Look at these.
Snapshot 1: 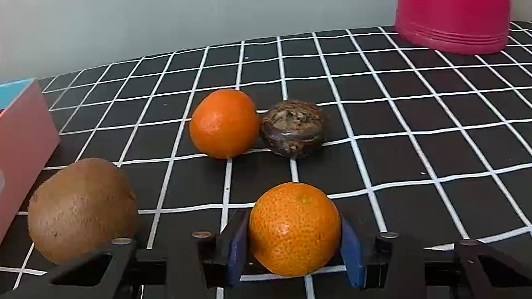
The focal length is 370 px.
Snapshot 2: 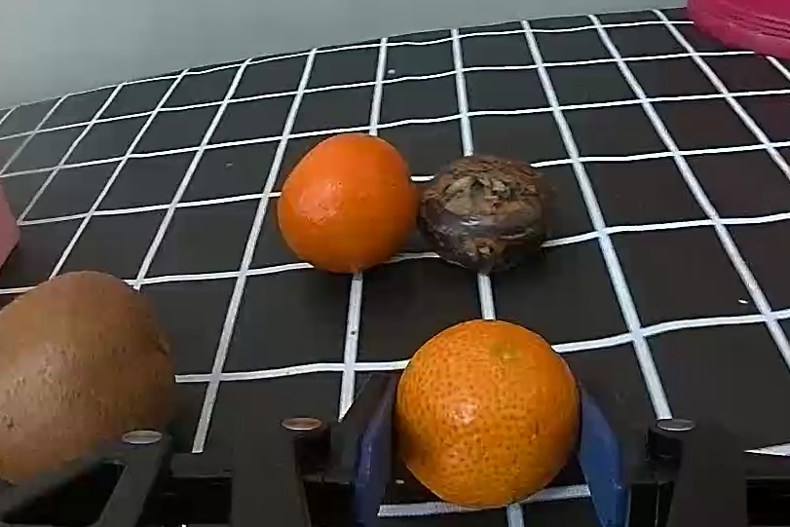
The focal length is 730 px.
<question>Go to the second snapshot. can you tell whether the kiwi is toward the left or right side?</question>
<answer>Left.</answer>
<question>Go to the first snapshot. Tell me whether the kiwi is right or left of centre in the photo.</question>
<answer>Left.</answer>
